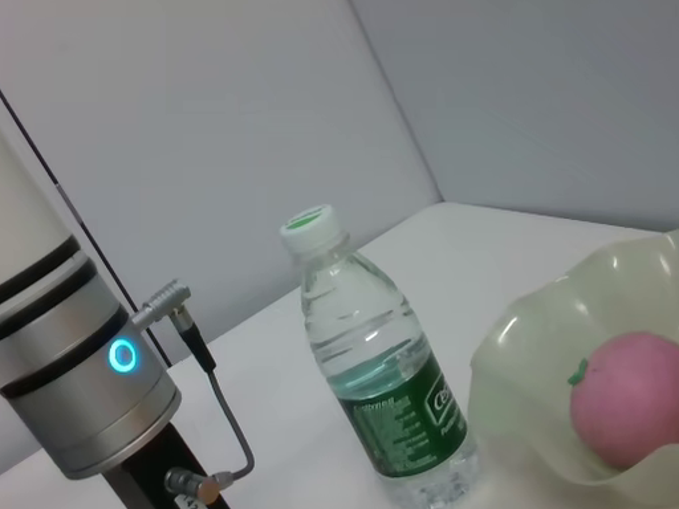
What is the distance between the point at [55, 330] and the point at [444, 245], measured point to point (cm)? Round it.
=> 52 centimetres
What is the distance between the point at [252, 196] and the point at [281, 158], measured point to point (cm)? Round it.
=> 5 centimetres
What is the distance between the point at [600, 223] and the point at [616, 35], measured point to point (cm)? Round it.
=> 18 centimetres
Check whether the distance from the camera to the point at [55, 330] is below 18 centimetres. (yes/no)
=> no
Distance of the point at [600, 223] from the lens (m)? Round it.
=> About 0.70 metres from the camera.
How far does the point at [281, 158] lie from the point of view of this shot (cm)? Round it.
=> Looks like 86 centimetres.
